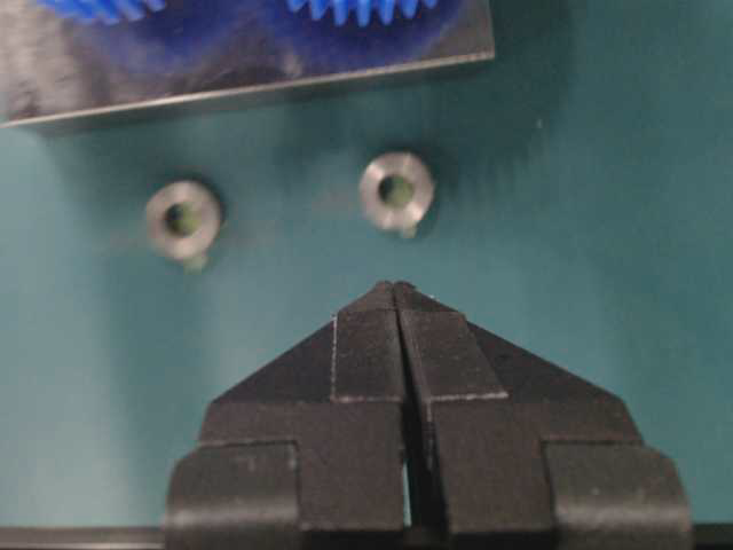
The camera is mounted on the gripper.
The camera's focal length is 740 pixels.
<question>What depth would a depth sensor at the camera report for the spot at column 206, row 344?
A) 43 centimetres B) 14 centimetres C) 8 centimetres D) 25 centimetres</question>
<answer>D</answer>
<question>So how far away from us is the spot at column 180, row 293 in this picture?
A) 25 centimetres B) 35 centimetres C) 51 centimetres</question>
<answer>A</answer>
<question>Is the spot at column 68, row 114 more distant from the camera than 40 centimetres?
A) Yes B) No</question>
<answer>B</answer>
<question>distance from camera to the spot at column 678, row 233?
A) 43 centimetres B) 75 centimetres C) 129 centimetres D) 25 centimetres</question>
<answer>D</answer>
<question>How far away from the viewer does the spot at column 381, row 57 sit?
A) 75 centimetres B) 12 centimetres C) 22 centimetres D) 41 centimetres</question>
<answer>C</answer>
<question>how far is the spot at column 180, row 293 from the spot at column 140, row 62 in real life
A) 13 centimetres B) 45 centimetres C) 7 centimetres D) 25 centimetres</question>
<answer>C</answer>
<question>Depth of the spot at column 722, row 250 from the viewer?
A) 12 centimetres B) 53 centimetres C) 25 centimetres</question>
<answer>C</answer>
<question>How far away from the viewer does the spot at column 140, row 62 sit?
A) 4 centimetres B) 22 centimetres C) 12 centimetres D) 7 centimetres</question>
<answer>B</answer>
